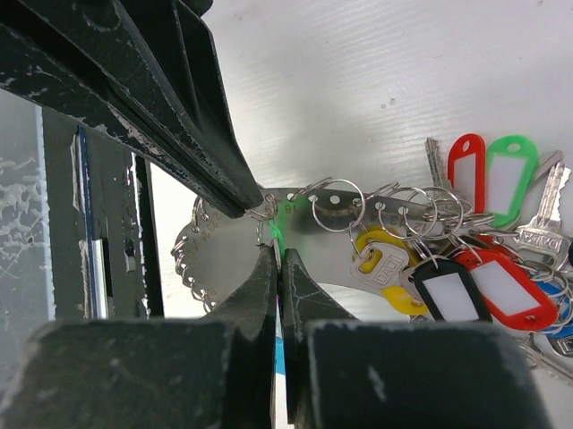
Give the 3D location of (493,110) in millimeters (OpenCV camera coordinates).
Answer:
(106, -54, 177)

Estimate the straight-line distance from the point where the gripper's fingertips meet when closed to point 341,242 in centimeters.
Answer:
2.8

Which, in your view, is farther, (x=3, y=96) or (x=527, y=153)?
(x=3, y=96)

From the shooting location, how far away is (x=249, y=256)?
0.16 metres

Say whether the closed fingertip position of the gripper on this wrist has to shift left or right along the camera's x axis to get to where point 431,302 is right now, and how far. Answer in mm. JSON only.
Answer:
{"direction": "right", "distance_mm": 63}

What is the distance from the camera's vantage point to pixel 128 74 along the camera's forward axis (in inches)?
3.75

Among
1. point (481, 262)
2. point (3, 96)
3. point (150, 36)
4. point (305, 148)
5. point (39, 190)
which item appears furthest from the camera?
point (3, 96)

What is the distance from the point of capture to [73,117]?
10.0 centimetres

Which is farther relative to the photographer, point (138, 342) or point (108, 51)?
point (108, 51)

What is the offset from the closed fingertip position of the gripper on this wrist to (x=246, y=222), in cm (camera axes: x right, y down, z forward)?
(-1.7, -1.3, 1.2)

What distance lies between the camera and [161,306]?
0.27 metres

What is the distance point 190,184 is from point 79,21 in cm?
5.5

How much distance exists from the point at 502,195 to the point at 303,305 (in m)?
0.14

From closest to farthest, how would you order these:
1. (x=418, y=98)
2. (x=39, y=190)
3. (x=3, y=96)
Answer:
(x=418, y=98), (x=39, y=190), (x=3, y=96)

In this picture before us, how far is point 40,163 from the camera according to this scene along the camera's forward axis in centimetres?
33.5

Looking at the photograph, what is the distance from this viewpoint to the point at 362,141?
8.09 inches

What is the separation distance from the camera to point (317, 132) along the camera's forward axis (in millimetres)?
218

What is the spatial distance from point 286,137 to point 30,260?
28.8 centimetres

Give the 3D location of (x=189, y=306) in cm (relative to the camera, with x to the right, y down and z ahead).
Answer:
(-7.1, 6.7, 25.7)

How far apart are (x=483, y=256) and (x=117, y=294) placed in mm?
268

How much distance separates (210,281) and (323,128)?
114mm

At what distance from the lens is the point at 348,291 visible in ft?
0.67

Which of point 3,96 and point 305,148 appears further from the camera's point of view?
point 3,96

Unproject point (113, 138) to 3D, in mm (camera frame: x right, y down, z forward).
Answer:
(-53, -24, 106)

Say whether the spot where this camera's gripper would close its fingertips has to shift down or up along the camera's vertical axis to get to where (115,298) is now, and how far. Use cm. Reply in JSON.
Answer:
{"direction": "down", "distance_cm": 5.2}

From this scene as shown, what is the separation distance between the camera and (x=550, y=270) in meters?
0.16

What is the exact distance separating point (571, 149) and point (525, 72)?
44 millimetres
